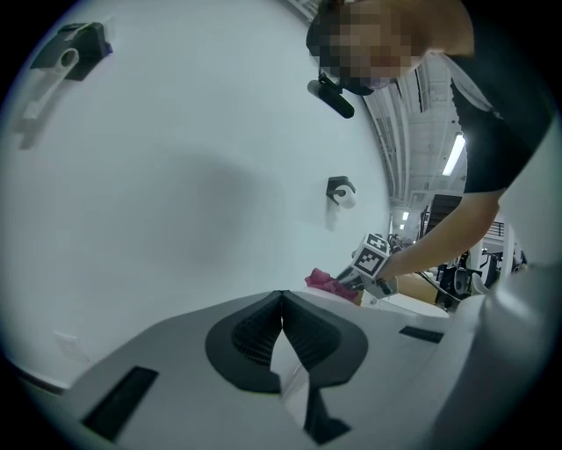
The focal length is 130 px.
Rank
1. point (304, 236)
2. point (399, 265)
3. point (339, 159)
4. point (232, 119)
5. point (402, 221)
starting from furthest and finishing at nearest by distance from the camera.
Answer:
point (402, 221) → point (339, 159) → point (304, 236) → point (232, 119) → point (399, 265)

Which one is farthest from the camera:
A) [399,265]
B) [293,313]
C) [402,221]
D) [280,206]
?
[402,221]

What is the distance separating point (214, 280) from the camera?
12.53 inches

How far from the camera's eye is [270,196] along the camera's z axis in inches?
16.33

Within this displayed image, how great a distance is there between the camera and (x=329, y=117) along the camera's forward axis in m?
0.626

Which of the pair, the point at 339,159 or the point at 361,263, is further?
the point at 339,159

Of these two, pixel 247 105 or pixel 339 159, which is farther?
pixel 339 159

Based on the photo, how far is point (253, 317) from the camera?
6.9cm

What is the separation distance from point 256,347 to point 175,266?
0.290 m

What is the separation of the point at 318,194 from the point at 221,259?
1.594ft

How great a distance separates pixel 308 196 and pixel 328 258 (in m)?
0.407

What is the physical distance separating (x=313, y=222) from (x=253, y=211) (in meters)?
0.314

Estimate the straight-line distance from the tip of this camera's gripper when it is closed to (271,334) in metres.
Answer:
0.041

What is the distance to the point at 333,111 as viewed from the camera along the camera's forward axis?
656 mm

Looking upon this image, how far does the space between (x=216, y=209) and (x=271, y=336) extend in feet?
0.969

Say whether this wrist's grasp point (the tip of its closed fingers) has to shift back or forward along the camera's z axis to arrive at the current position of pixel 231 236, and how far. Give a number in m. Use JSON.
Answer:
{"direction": "forward", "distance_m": 0.231}

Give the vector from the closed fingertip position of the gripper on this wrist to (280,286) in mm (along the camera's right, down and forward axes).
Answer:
(-2, 179, 374)

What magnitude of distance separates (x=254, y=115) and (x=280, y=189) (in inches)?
9.92

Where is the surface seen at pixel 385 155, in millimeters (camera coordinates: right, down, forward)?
(1908, -1270, 1851)

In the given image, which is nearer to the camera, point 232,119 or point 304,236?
point 232,119

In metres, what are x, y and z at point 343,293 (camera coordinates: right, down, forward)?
(0.177, 0.185, 0.320)

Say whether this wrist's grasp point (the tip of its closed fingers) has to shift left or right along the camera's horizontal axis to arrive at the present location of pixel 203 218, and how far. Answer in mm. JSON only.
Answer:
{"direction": "left", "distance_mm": 186}

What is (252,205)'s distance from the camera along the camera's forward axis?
0.375 m

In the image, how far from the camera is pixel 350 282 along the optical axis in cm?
30.7

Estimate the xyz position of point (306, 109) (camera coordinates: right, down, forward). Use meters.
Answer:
(0.129, -0.536, 0.491)

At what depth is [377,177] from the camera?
1616mm

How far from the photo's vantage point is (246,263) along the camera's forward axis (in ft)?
1.244
